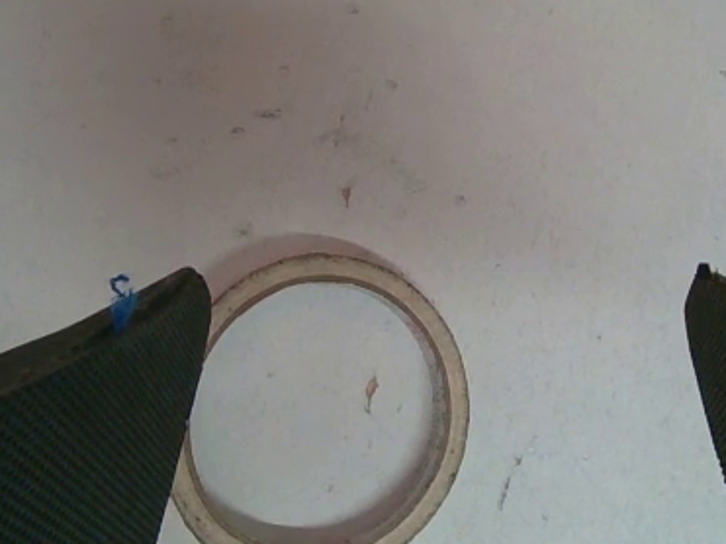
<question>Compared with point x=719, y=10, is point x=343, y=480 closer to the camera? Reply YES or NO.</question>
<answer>YES</answer>
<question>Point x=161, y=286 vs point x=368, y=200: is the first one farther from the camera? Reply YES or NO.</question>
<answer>NO</answer>
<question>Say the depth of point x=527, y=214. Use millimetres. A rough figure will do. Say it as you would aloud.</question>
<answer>two hundred sixty-six millimetres</answer>
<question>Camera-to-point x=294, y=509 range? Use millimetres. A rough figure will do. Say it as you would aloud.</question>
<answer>two hundred thirty-five millimetres</answer>
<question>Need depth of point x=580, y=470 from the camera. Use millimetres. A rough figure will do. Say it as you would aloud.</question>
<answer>two hundred sixty-two millimetres</answer>
